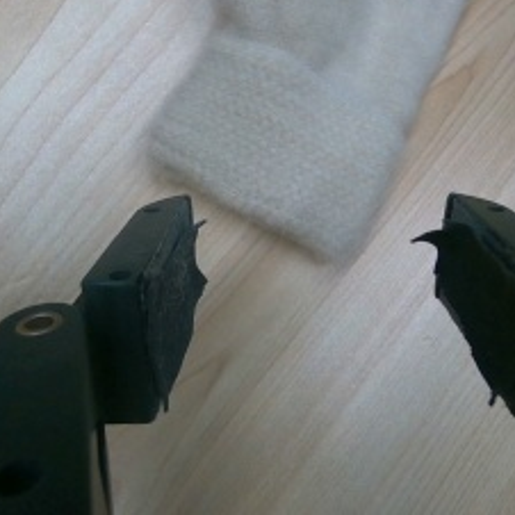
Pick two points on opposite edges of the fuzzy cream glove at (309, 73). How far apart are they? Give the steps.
Physical size: about 7.5 cm
Endpoints: (214, 33), (411, 117)
Apparent size = sqrt((411 - 214)^2 + (117 - 33)^2) = 214 px
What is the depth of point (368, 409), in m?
0.17
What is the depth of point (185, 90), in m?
0.16
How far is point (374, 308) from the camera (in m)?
0.17
